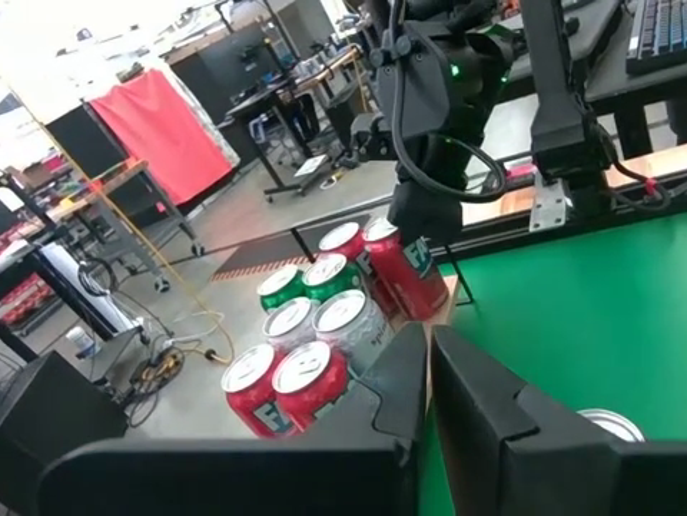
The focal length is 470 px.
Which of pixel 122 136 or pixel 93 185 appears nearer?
pixel 93 185

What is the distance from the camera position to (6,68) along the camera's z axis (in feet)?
15.783

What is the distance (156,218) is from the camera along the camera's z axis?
479.9 centimetres

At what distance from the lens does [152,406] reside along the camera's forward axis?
2.650 m

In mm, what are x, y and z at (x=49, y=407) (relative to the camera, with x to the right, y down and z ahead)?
(-1317, 675, 2188)

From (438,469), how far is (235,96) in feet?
14.275

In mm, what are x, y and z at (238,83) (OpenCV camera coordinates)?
(-934, -1563, 4267)

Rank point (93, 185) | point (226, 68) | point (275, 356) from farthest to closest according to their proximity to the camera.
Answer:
point (226, 68)
point (93, 185)
point (275, 356)

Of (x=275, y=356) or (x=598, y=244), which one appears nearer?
(x=275, y=356)

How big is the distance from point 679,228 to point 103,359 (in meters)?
3.356

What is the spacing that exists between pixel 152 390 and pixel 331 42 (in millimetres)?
3785

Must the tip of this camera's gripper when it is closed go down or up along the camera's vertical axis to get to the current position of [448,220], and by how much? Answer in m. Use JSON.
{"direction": "up", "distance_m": 0.051}

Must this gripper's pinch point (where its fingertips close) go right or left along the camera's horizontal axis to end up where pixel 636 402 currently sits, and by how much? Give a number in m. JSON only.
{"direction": "right", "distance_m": 0.237}

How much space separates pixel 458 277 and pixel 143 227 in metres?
4.672

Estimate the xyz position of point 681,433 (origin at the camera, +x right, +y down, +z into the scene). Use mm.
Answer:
(269, 139, 341)

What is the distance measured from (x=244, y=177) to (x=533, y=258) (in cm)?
571.0

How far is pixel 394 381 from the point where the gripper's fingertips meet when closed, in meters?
0.036

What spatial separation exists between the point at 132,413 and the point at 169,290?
1.504 meters

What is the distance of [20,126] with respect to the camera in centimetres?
502.8

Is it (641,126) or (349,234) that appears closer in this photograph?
(349,234)

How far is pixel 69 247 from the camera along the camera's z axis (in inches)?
136.10

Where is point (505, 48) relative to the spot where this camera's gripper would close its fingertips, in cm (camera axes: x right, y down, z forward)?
(11.2, -19.0, 25.7)

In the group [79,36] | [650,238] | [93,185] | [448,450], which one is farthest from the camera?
[79,36]

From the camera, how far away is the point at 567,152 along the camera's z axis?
0.534 meters

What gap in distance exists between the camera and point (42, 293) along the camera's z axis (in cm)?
511.6

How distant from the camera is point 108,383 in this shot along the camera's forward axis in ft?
9.729

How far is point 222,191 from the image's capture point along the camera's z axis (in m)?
5.930
